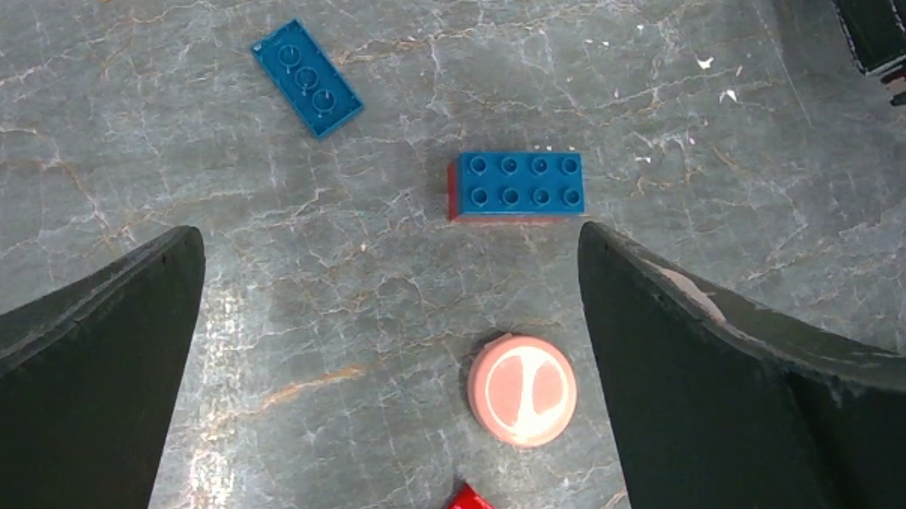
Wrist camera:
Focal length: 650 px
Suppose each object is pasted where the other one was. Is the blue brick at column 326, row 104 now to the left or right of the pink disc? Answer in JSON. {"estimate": "right"}
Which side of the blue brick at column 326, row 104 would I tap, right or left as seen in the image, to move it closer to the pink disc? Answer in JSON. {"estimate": "left"}
